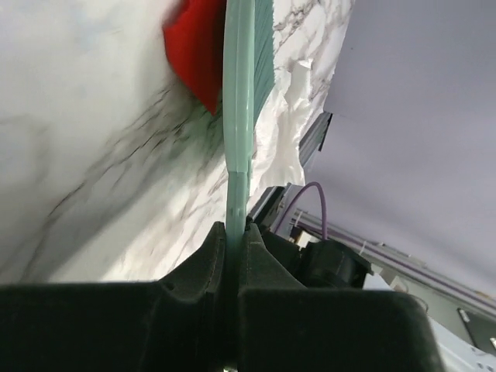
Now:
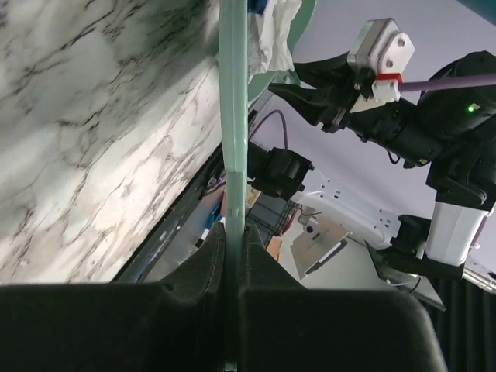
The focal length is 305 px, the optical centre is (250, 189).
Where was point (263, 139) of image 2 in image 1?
[306, 206]
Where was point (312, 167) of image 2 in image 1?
[369, 273]
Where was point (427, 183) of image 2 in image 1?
out of view
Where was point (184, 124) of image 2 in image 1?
hidden
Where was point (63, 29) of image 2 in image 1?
moved
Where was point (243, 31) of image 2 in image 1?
moved
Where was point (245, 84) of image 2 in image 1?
moved
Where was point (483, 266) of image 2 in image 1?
out of view
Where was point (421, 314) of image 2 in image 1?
on the gripper
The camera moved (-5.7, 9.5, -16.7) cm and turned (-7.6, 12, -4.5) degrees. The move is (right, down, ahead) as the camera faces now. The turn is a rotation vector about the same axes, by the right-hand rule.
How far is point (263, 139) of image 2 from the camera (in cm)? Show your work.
In image 1: (306, 206)
Lens distortion: small
Corrected for the turn = (306, 206) rotated by (7.6, -12, 4.5) degrees = (242, 167)
Disparity in y = 167 − 139 = 28 px
Pixels from centre = 167 − 189 = -22 px
Depth = (focal length × move down − pixels from centre × move ahead) / disparity = (305 × 9.5 − (-22) × (-16.7)) / 28 = (2897.5 − 367.4) / 28 = 2530.1 / 28 = 90.4 cm
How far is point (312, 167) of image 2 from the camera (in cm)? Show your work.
In image 1: (369, 273)
Lens distortion: small
Corrected for the turn = (369, 273) rotated by (7.6, -12, 4.5) degrees = (293, 233)
Disparity in y = 233 − 167 = 66 px
Pixels from centre = 233 − 189 = 44 px
Depth = (focal length × move down − pixels from centre × move ahead) / disparity = (305 × 9.5 − 44 × (-16.7)) / 66 = (2897.5 − (-734.8)) / 66 = 3632.3 / 66 = 55.0 cm
